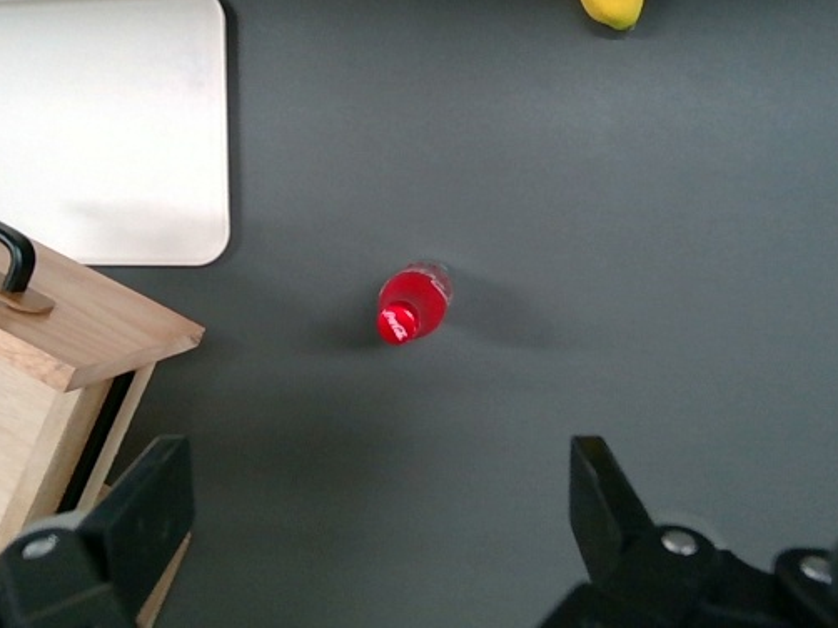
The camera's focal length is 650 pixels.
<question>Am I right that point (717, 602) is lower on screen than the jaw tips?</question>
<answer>Yes.</answer>
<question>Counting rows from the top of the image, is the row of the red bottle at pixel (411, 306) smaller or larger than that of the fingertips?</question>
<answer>The row number is smaller for the red bottle at pixel (411, 306).</answer>
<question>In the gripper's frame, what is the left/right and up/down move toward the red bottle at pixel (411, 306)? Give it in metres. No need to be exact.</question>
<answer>It's 0.01 m right and 0.04 m down.</answer>
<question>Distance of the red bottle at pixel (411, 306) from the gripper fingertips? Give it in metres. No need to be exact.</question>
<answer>I'd put it at 0.28 m.</answer>
